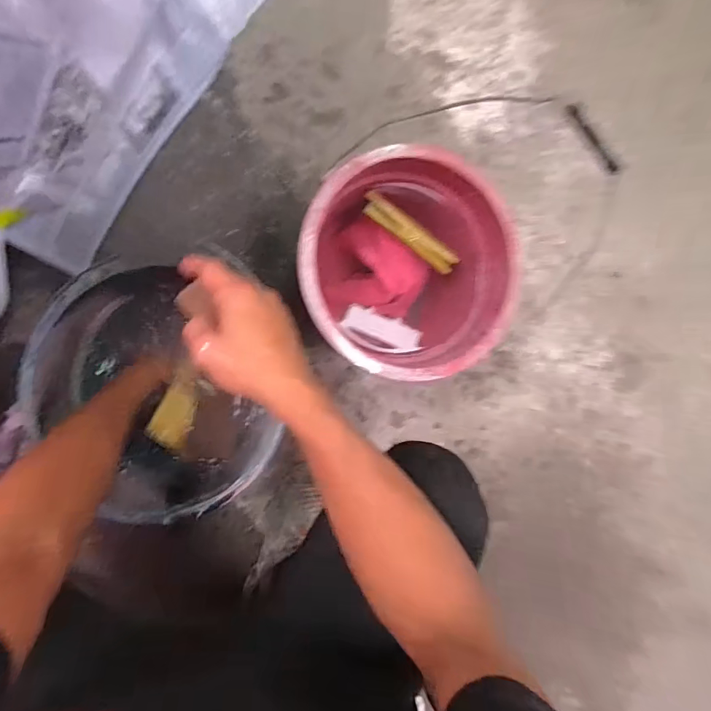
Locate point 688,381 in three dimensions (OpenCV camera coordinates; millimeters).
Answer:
(735, 50, 1026)

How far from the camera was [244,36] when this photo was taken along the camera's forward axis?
2.043 feet

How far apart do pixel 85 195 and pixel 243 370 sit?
39.7 centimetres

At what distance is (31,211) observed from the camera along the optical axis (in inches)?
17.24

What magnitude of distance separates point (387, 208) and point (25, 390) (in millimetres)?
460

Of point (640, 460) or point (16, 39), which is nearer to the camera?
point (16, 39)

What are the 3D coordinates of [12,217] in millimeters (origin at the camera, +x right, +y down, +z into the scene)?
(-361, -146, 415)

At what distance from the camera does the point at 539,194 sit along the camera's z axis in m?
0.88

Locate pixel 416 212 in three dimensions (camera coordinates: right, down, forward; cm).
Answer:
(7.8, -19.2, 56.5)

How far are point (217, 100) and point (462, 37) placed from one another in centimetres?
45.3

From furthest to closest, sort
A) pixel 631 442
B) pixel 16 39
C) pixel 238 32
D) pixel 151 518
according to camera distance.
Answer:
pixel 631 442
pixel 238 32
pixel 151 518
pixel 16 39

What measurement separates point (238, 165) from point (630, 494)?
0.95 meters

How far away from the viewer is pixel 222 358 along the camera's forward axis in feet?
1.05

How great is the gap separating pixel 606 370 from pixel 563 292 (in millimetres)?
169

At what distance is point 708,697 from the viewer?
1447mm

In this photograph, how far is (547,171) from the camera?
83.8 centimetres

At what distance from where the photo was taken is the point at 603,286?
88.2cm

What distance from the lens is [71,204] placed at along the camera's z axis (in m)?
0.50

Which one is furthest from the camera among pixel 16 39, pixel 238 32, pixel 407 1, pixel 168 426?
pixel 407 1

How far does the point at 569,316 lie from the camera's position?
888mm

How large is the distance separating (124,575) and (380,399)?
0.46 meters

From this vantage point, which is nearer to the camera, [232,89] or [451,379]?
[232,89]

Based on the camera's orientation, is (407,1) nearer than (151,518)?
No
